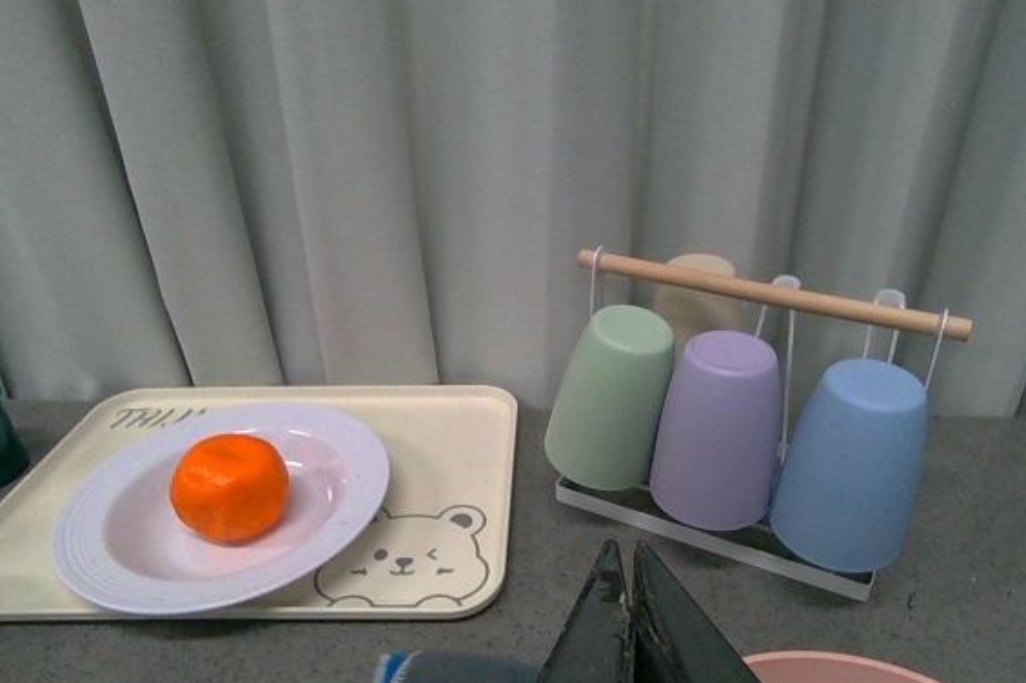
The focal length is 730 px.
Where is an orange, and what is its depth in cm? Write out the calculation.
Position in the image: (229, 484)
Opposite edges: (228, 435), (228, 542)
Size in pixels = 542 − 435 = 107 px
Real size ≈ 7.5 cm
Distance from the camera = focal length × real size / size in pixels = 730 × 7.5 / 107 = 51.2 cm
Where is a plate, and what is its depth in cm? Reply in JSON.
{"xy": [124, 553], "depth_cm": 48.3}
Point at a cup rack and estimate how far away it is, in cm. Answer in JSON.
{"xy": [754, 544], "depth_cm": 49.3}
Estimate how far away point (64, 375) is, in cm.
69.0
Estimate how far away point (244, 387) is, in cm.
67.8
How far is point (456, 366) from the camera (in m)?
0.69
